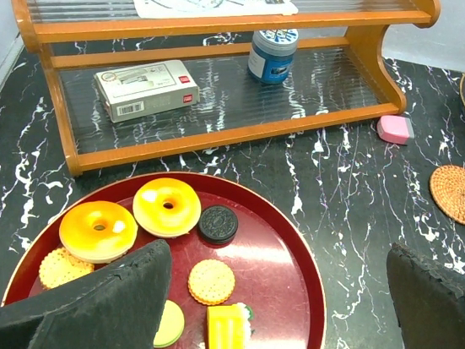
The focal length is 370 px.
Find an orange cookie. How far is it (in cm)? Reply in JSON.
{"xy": [212, 278], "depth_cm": 38.2}
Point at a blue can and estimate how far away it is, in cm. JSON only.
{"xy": [273, 46], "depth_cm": 50.1}
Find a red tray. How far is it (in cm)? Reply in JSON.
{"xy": [267, 253], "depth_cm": 42.4}
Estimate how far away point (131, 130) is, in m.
0.470
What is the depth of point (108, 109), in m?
0.431
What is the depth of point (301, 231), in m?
0.456
